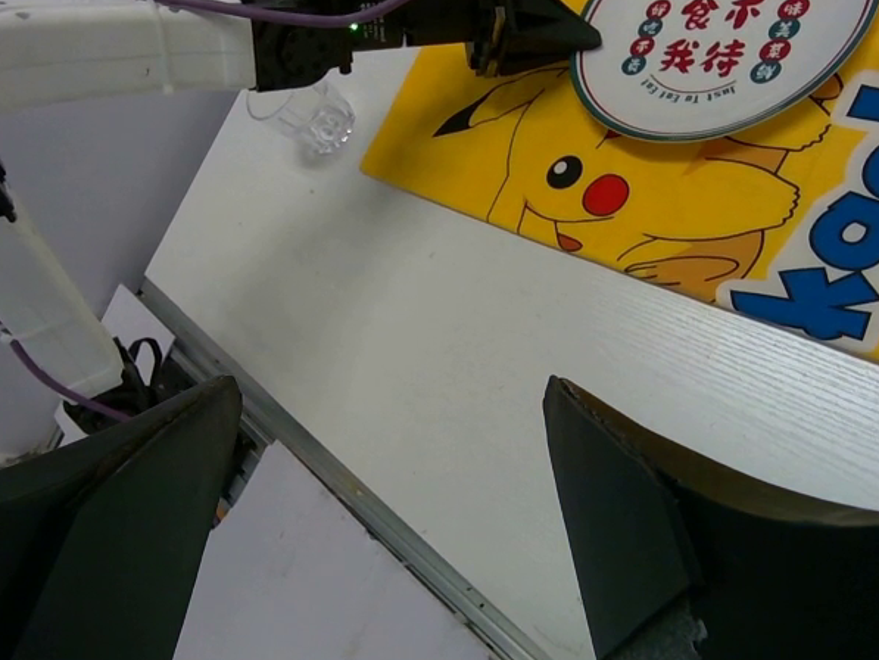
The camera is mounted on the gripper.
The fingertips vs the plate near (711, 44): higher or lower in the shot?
Lower

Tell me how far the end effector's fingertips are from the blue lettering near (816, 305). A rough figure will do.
About 31 centimeters

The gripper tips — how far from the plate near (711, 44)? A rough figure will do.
About 42 centimeters

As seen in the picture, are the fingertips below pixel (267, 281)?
Yes

